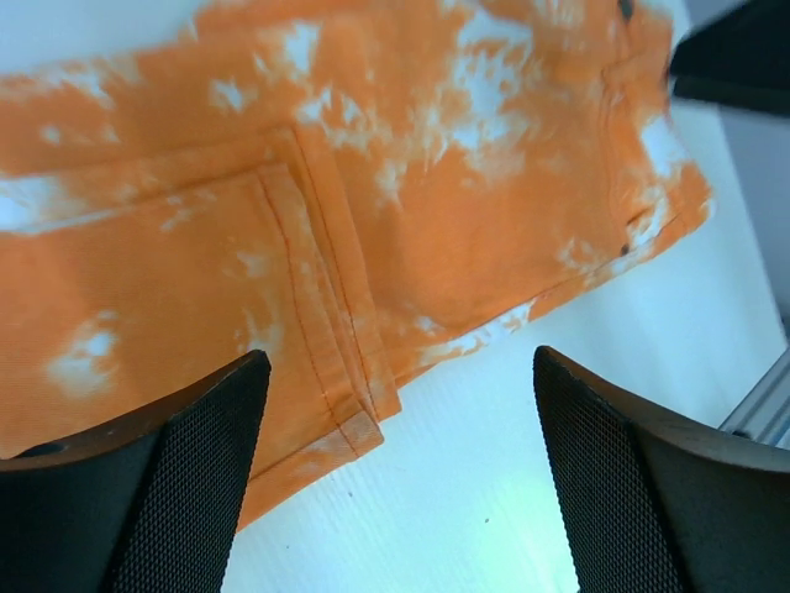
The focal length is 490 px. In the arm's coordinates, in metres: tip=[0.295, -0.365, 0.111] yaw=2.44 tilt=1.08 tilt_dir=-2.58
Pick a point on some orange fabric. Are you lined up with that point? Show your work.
Orange fabric: pixel (352, 188)
Going straight down, the gripper lands at: (304, 357)
Gap right in the picture ≈ 0.024 m
Gap up in the picture ≈ 0.086 m
Picture right, in the arm's axes = (cos(yaw), sin(yaw)) = (cos(2.44), sin(2.44)) = (-0.764, 0.645)
Picture up, in the arm's axes = (-sin(yaw), cos(yaw)) = (-0.645, -0.764)
Move = gap right × picture right + gap up × picture up = 0.024 × (-0.764, 0.645) + 0.086 × (-0.645, -0.764) = (-0.074, -0.050) m
Target = tip + move = (0.295, -0.365) + (-0.074, -0.050) = (0.221, -0.415) m
Distance to move = √((-0.074)² + (-0.050)²) = 0.089 m
Lined up (within 0.02 m)? 0.089 ≥ 0.02, so no
